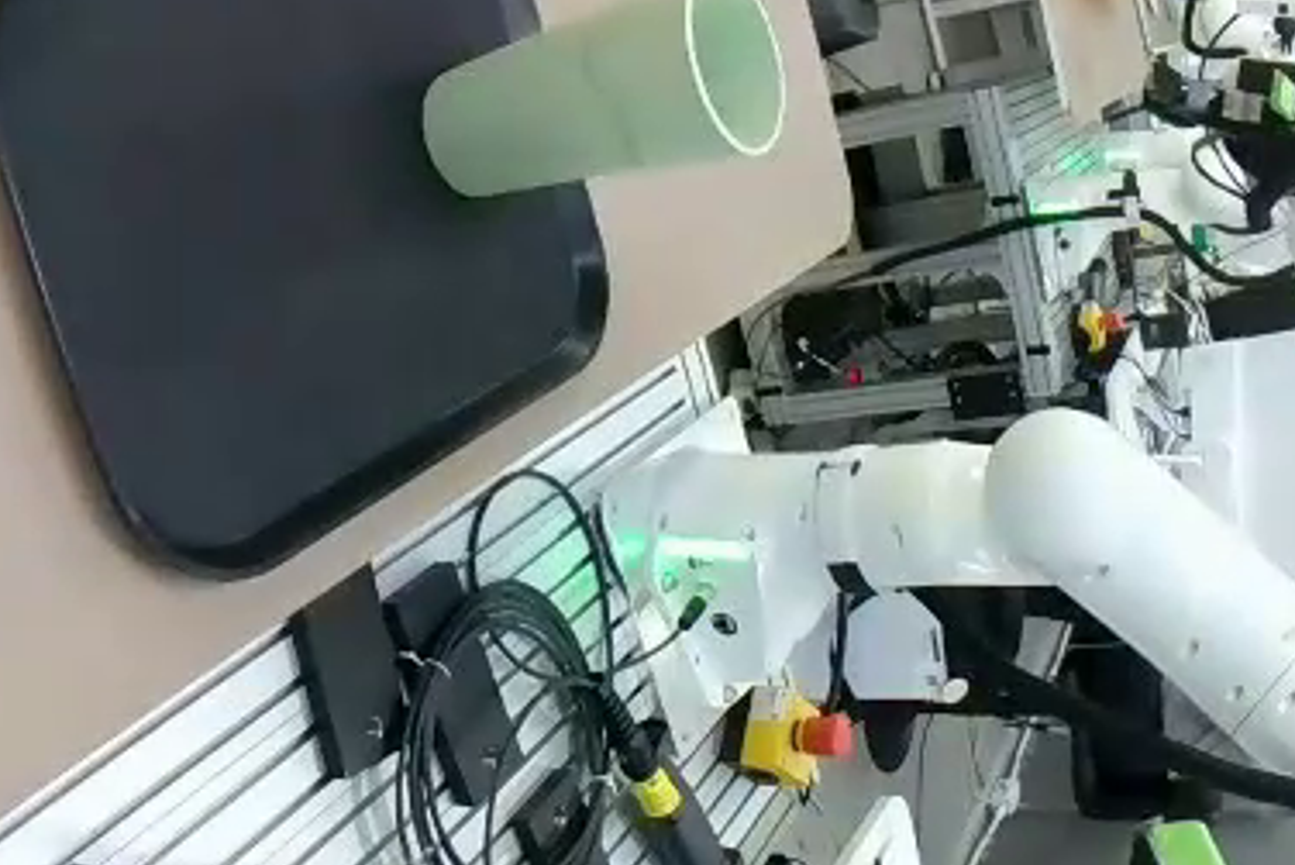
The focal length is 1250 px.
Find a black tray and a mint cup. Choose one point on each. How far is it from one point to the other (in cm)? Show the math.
Black tray: at (287, 318), depth ≈ 50.4 cm
Mint cup: at (662, 77), depth ≈ 50.4 cm
Difference in the image plane ≈ 18.7 cm
Depth difference = 50.4 - 50.4 = 0.0 cm
Distance = √(difference in the image plane² + depth difference²) = √(18.7² + 0.0²) = 18.7 cm
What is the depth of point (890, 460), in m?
0.938
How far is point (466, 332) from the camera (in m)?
0.603
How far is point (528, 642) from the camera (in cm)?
85.5
